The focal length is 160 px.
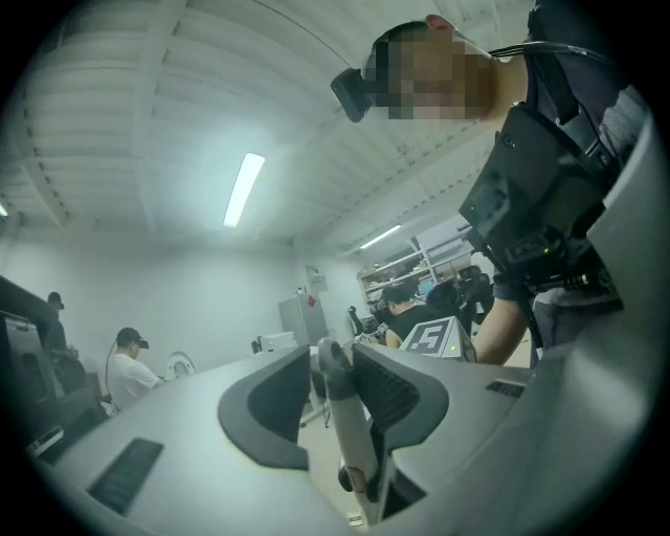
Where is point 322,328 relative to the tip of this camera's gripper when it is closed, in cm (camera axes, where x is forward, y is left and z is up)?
(236.3, 12.7, -101.4)

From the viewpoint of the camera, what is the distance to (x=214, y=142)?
1146 mm

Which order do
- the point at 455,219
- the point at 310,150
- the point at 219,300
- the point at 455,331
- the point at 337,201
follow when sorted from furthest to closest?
1. the point at 455,219
2. the point at 337,201
3. the point at 219,300
4. the point at 310,150
5. the point at 455,331

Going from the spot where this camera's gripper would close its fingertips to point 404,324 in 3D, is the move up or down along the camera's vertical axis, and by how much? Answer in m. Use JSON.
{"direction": "down", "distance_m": 0.350}

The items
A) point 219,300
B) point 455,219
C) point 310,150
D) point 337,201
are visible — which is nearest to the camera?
point 310,150

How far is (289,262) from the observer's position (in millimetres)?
3239

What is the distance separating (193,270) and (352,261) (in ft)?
12.63

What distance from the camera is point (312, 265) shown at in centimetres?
345.2

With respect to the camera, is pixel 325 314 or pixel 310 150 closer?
pixel 310 150

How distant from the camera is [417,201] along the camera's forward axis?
3268mm

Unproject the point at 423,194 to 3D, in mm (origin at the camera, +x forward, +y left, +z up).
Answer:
(3034, -2055, 1523)

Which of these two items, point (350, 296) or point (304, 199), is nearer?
point (304, 199)

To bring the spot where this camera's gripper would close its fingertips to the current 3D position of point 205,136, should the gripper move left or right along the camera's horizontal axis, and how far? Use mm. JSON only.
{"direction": "left", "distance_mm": 1222}

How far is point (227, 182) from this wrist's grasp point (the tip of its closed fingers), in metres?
2.30

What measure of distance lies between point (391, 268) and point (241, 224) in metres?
3.78

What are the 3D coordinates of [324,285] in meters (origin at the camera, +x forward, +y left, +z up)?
(3.438, 0.138, -0.487)

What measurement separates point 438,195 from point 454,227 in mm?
1105

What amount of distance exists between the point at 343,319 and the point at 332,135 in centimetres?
337.1

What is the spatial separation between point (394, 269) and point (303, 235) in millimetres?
2630

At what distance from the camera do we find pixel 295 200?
2.41 meters

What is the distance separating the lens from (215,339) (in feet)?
5.94

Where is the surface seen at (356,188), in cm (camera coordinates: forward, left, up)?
(250.3, -44.2, 125.2)

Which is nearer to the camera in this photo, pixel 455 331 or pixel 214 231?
pixel 455 331

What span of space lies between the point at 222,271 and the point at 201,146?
5.883 ft

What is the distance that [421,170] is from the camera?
210.0 centimetres

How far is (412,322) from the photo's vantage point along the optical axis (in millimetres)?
915

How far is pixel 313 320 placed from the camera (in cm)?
239.7
